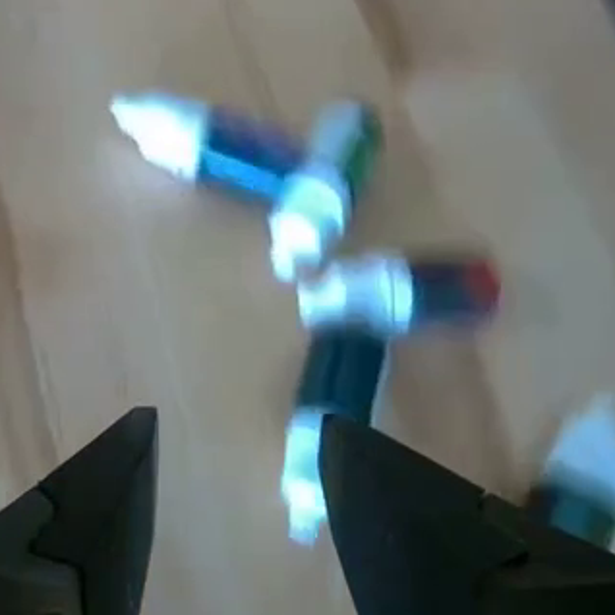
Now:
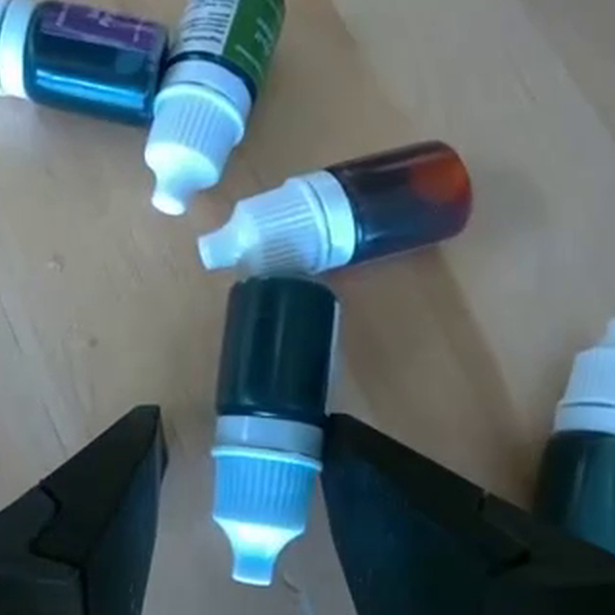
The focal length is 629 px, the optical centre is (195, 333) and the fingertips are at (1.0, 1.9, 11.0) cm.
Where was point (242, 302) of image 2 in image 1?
[322, 342]
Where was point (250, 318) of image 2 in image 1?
[329, 354]
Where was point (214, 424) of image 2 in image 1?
[289, 425]
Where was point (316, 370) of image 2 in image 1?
[368, 397]
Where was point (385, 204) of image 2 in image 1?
[438, 292]
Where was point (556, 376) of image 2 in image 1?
[547, 429]
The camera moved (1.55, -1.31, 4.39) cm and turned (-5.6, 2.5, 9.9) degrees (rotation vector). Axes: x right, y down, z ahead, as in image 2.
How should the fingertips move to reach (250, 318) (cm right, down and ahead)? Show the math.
In image 1: (329, 354)
Lens distortion: small
Without the rotation = (329, 354) rotated by (5.6, -2.5, -9.9) degrees = (297, 272)
Parallax in x = 297 - 250 = 47 px
Pixels from centre = 297 - 195 = 102 px
Depth = (focal length * move right - pixels from centre * move ahead) / parallax = (629 * 1.55 - 102 * 4.39) / 47 = (974.95 - 447.78) / 47 = 527.17 / 47 = 11.2 cm
Right of the camera = (x - centre x) * depth / focal length = (250 - 195) * 11.2 / 629 = 1.0 cm
Down from the camera = (y - centre y) * depth / focal length = (318 - 333) * 11.2 / 629 = -0.3 cm
From the fingertips = (right, down, depth) - fingertips = (1.0, -0.3, 11.2) - (1.0, 1.9, 11.0) = (0.0, -2.2, 0.2) cm
Would closing now pinch that exact spot? no
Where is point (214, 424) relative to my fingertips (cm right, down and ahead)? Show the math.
In image 1: (289, 425)
Lens distortion: small
Without the rotation = (289, 425) rotated by (5.6, -2.5, -9.9) degrees = (269, 348)
Parallax in y = 348 - 424 = -76 px
Pixels from centre = 348 - 333 = 15 px
Depth = (focal length * move down - pixels from centre * move ahead) / parallax = (629 * (-1.31) - 15 * 4.39) / (-76) = (-823.99 - 65.85) / (-76) = -889.84 / (-76) = 11.7 cm
Right of the camera = (x - centre x) * depth / focal length = (214 - 195) * 11.7 / 629 = 0.4 cm
Down from the camera = (y - centre y) * depth / focal length = (424 - 333) * 11.7 / 629 = 1.7 cm
From the fingertips = (right, down, depth) - fingertips = (0.4, 1.7, 11.7) - (1.0, 1.9, 11.0) = (-0.6, -0.2, 0.7) cm
Would closing now pinch that exact spot? maybe
